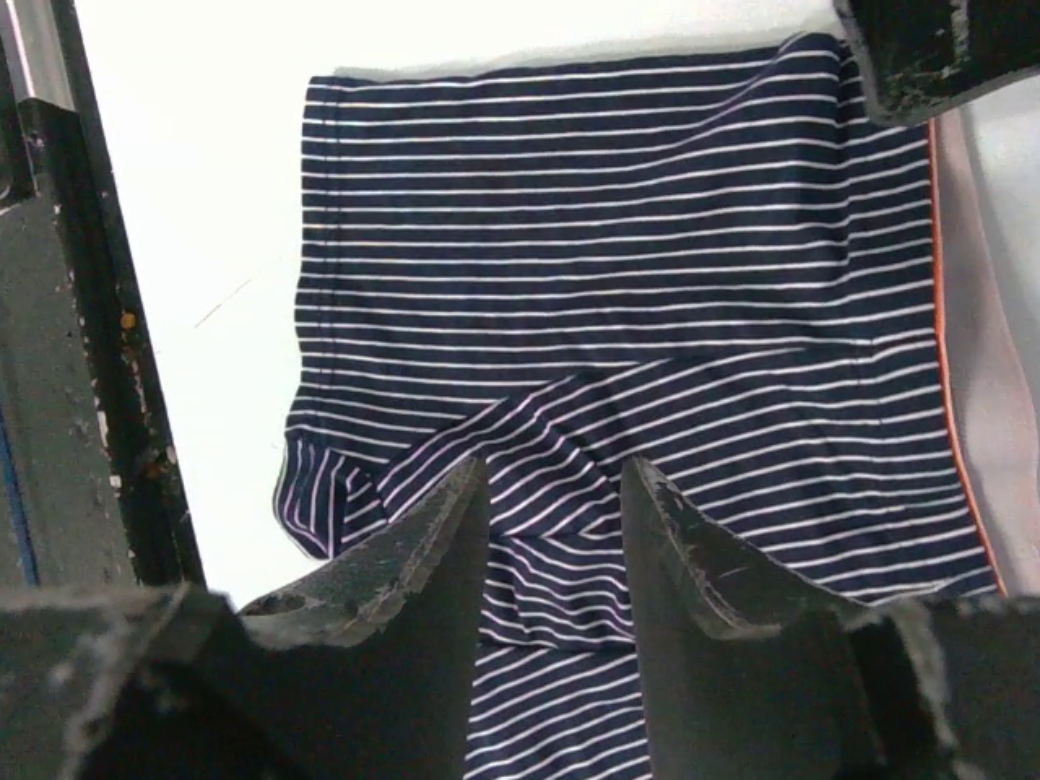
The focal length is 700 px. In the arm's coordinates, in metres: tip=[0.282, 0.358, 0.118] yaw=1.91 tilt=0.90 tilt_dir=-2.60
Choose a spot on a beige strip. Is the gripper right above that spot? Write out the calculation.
Beige strip: at (993, 405)
Where the gripper would land: (623, 440)
Offset right in the image ≈ 0.117 m
Offset up in the image ≈ 0.013 m
Image right, in the arm's axes = (cos(yaw), sin(yaw)) = (cos(1.91), sin(1.91)) = (-0.333, 0.943)
Image up, in the arm's axes = (-sin(yaw), cos(yaw)) = (-0.943, -0.333)
Move = offset right × image right + offset up × image up = 0.117 × (-0.333, 0.943) + 0.013 × (-0.943, -0.333) = (-0.051, 0.106) m
Target = tip + move = (0.282, 0.358) + (-0.051, 0.106) = (0.231, 0.464) m
Distance to move = √((-0.051)² + 0.106²) = 0.118 m
Lined up (within 0.02 m)? 0.118 ≥ 0.02, so no
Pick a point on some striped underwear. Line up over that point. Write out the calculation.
Striped underwear: at (619, 239)
Where the gripper would land: (623, 440)
Offset right in the image ≈ -0.001 m
Offset up in the image ≈ 0.069 m
Image right, in the arm's axes = (cos(yaw), sin(yaw)) = (cos(1.91), sin(1.91)) = (-0.333, 0.943)
Image up, in the arm's axes = (-sin(yaw), cos(yaw)) = (-0.943, -0.333)
Move = offset right × image right + offset up × image up = -0.001 × (-0.333, 0.943) + 0.069 × (-0.943, -0.333) = (-0.065, -0.024) m
Target = tip + move = (0.282, 0.358) + (-0.065, -0.024) = (0.217, 0.334) m
Distance to move = √((-0.065)² + (-0.024)²) = 0.069 m
Lined up to begin with (within 0.02 m)? 0.069 ≥ 0.02, so no
